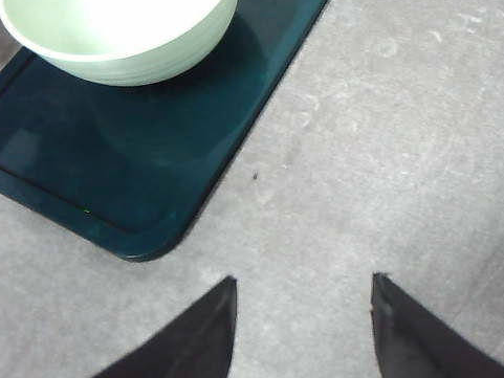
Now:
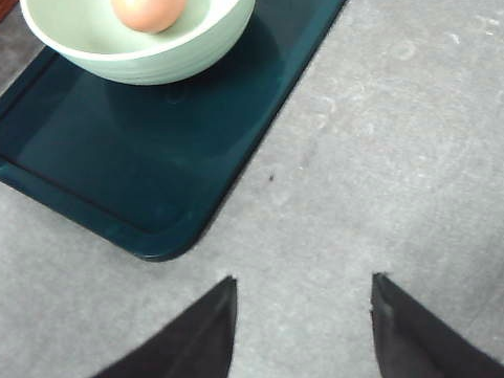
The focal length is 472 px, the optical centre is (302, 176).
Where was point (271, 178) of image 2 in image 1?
[255, 177]
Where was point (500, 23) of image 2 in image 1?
[481, 21]
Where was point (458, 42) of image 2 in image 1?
[440, 40]
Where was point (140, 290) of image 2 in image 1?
[123, 291]
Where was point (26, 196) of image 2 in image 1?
[5, 197]
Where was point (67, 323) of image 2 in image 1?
[48, 325]
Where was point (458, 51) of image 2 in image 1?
[440, 49]
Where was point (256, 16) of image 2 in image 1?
[239, 14]
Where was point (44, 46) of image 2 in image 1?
[21, 46]
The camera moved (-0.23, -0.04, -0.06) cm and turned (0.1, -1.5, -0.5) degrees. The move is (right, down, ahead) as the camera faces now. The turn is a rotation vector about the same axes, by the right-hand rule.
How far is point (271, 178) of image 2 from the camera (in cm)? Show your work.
In image 1: (255, 177)
Lens distortion: small
With the camera's turn undone = (255, 177) rotated by (-0.1, 1.5, 0.5) degrees = (267, 177)
Parallax in x = 267 − 271 = -4 px, too small to triangulate
Depth by eye ≈ 26.9 cm
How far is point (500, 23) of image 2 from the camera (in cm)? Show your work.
In image 1: (481, 21)
Lens distortion: small
With the camera's turn undone = (481, 21) rotated by (-0.1, 1.5, 0.5) degrees = (497, 22)
Parallax in x = 497 − 500 = -3 px, too small to triangulate
Depth by eye ≈ 29.9 cm
